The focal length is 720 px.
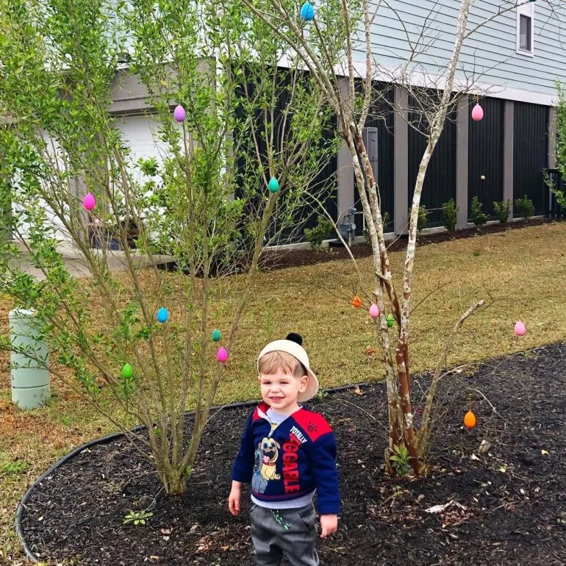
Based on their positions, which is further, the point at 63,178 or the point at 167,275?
the point at 167,275

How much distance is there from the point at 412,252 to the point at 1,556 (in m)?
2.28

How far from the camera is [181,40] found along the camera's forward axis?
3292 mm

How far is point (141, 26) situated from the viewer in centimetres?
328

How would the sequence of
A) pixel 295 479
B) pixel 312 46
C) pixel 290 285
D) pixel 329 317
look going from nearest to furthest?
pixel 295 479 → pixel 312 46 → pixel 329 317 → pixel 290 285

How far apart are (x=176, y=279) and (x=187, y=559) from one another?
1602 mm

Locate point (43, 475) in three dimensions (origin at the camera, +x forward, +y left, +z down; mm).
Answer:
(3839, 1264, 1019)

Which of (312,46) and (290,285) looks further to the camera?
(290,285)

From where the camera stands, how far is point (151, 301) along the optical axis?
13.5ft

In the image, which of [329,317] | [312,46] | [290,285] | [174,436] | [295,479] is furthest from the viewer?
[290,285]

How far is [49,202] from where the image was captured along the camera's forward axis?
3263 millimetres

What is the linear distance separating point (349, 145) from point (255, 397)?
2442mm

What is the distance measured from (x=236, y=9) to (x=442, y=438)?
250 centimetres

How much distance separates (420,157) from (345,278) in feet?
17.5

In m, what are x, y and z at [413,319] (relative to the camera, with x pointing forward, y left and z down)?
(7.62, -1.38, 0.38)

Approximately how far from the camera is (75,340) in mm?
3252

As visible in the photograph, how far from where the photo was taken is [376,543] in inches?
120

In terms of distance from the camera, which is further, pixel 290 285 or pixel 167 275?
pixel 290 285

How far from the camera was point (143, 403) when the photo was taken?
351cm

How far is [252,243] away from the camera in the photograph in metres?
4.32

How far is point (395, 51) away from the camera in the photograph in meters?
12.9

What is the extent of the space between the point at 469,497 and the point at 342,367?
2527 millimetres

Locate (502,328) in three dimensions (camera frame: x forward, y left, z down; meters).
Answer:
(7.07, -2.15, 0.44)
